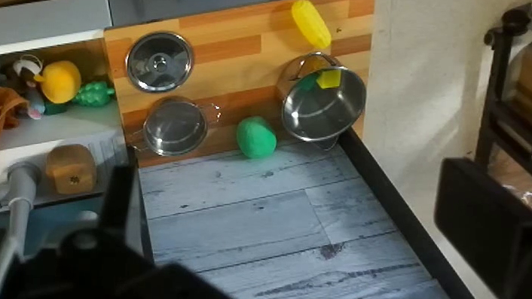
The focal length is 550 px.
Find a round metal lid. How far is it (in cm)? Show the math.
Position in the image: (160, 53)
Opposite edges: (126, 62), (192, 62)
Size in the image = 192 - 126 = 66 px
Real size ≈ 9.4 cm
Distance from the camera = focal length * real size / size in the image = 550 * 9.4 / 66 = 78.3 cm
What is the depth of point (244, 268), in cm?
70.2
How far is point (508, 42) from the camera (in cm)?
144.8
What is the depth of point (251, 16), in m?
0.773
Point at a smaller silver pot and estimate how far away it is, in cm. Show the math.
Position in the image: (178, 123)
Opposite edges: (147, 117), (206, 136)
Size in the image = sqrt((206 - 147)^2 + (136 - 117)^2) = 62 px
Real size ≈ 9.4 cm
Distance from the camera = focal length * real size / size in the image = 550 * 9.4 / 62 = 83.4 cm
